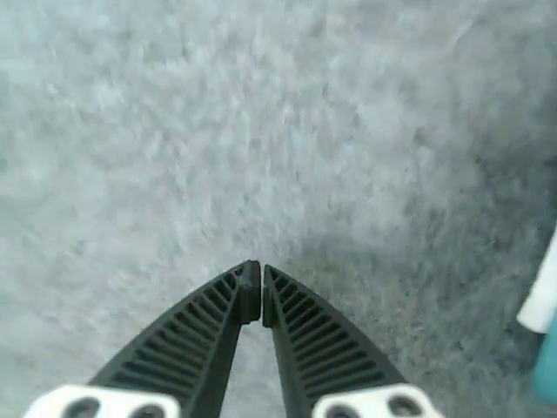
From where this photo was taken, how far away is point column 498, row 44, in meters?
About 0.173 meters
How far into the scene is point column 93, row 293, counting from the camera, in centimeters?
About 15.8 centimeters
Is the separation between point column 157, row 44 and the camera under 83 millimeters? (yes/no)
No
